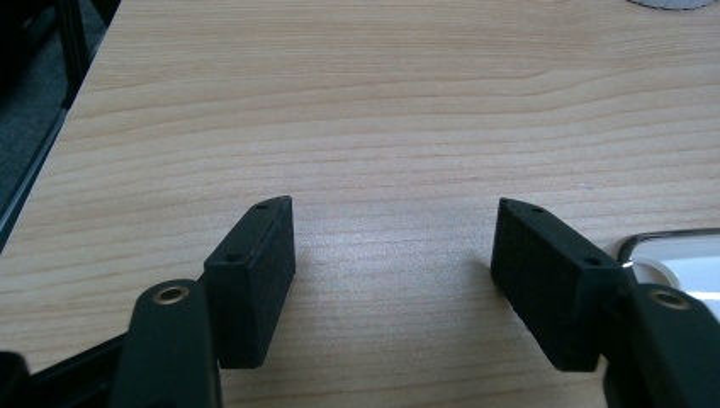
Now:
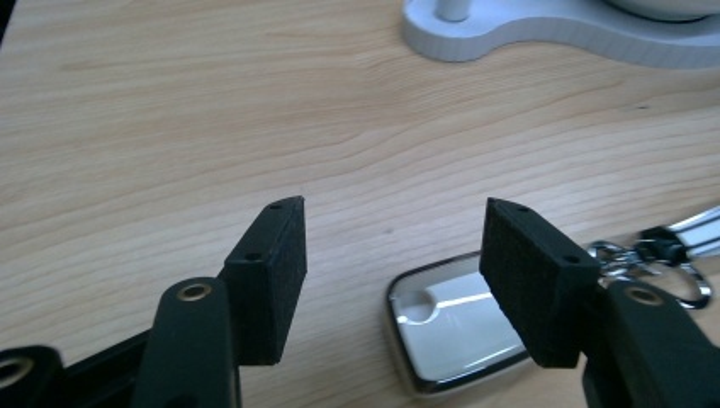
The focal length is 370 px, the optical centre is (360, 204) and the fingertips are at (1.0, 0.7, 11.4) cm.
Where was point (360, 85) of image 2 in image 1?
[544, 20]
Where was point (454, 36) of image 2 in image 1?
out of view
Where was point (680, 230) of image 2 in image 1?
out of view
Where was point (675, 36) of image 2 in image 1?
out of view
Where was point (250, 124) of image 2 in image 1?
[413, 42]
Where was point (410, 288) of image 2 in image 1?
[638, 258]
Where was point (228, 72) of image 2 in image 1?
out of view
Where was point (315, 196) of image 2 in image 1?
[491, 131]
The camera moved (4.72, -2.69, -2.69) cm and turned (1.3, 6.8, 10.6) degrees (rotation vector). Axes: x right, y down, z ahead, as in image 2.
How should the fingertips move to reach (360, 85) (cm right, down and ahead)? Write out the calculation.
In image 1: (544, 20)
Lens distortion: small
With the camera's turn undone = (544, 20) rotated by (-1.3, -6.8, -10.6) degrees = (457, 13)
Parallax in x = 457 - 360 = 97 px
Pixels from centre = 457 - 360 = 97 px
Depth = (focal length * move right - pixels from centre * move ahead) / parallax = (370 * 4.72 - 97 * (-2.69)) / 97 = (1746.4 - (-260.93)) / 97 = 2007.33 / 97 = 20.7 cm
Right of the camera = (x - centre x) * depth / focal length = (360 - 360) * 20.7 / 370 = 0.0 cm
Down from the camera = (y - centre y) * depth / focal length = (85 - 204) * 20.7 / 370 = -6.7 cm
Offset = (right, down, depth) - fingertips = (0.0, -6.7, 20.7) - (1.0, 0.7, 11.4) = (-1.0, -7.4, 9.3) cm
Between the fingers? no
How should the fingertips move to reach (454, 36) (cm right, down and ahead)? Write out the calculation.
In image 1: out of view, so can't triangulate
Depth: about 20.6 cm
Right of the camera = (x - centre x) * depth / focal length = (454 - 360) * 20.6 / 370 = 5.2 cm
Down from the camera = (y - centre y) * depth / focal length = (36 - 204) * 20.6 / 370 = -9.4 cm
Offset = (right, down, depth) - fingertips = (5.2, -9.4, 20.6) - (1.0, 0.7, 11.4) = (4.2, -10.1, 9.2) cm
Between the fingers? no
